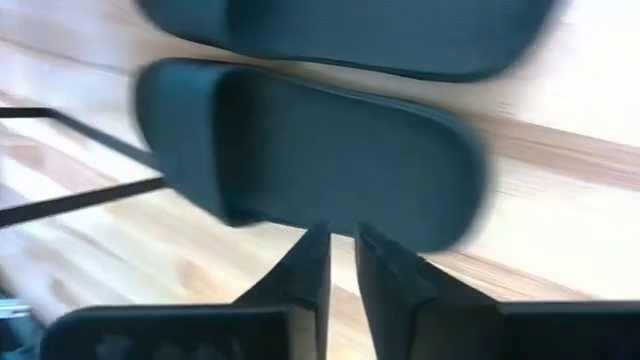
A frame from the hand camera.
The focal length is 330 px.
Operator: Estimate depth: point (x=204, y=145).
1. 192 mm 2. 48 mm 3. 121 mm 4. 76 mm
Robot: 1
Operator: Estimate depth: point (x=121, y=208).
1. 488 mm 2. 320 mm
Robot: 2
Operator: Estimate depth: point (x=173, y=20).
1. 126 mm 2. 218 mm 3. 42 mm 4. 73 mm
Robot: 2
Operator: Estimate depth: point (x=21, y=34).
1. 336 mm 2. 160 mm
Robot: 1
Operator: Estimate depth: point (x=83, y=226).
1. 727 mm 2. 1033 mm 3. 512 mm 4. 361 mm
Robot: 4
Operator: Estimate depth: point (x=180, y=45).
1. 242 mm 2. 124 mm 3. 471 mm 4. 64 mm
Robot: 1
